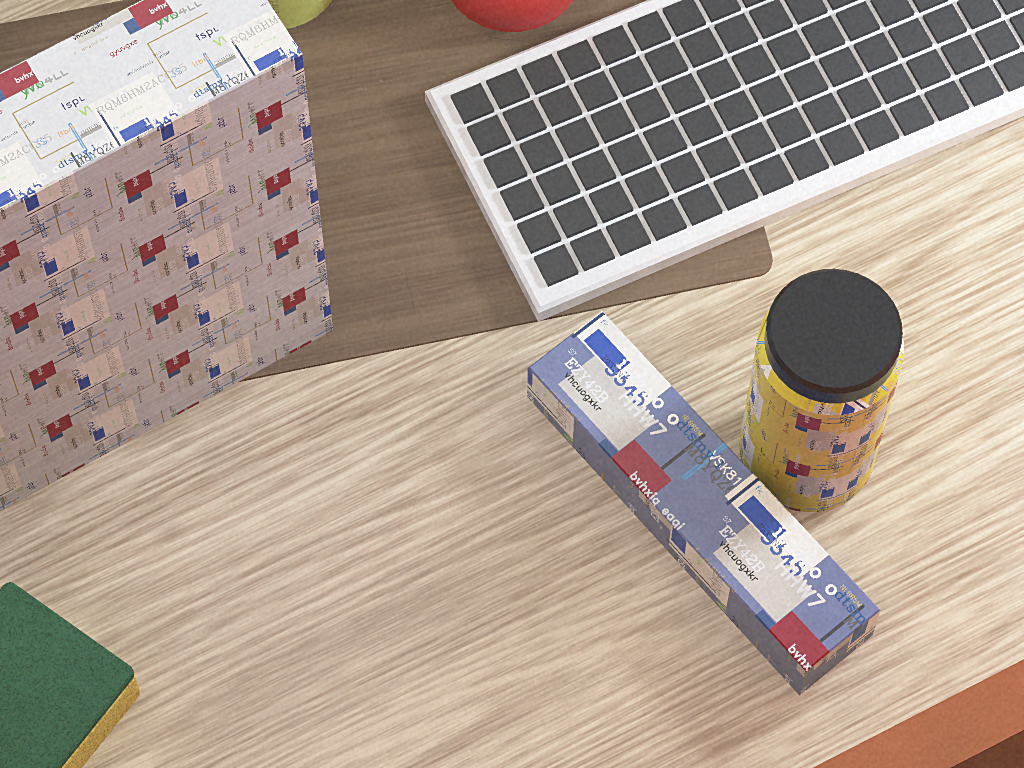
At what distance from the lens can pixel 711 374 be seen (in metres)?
1.60

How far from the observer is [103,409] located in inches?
60.32

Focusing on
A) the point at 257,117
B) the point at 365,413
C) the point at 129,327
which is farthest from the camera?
the point at 365,413

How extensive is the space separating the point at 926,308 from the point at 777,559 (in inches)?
6.49

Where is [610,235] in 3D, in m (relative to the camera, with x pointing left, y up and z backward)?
(-0.047, 0.071, -1.604)

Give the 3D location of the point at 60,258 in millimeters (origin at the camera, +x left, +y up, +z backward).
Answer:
(185, 51, -1382)

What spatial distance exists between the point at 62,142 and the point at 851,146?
0.45 m

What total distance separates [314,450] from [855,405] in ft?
0.90

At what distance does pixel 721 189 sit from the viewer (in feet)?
5.29

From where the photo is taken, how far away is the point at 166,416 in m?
1.58

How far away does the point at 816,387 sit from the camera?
1.44 metres

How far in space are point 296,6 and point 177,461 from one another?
235 millimetres

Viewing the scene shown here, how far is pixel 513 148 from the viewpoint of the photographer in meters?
1.62

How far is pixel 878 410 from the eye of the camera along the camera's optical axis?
147.1 cm

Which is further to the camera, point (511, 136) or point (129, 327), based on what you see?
point (511, 136)

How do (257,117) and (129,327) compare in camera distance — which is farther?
(129,327)

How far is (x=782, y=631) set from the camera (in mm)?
1508

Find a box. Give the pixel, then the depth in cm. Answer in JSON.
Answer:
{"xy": [701, 503], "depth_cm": 153.2}
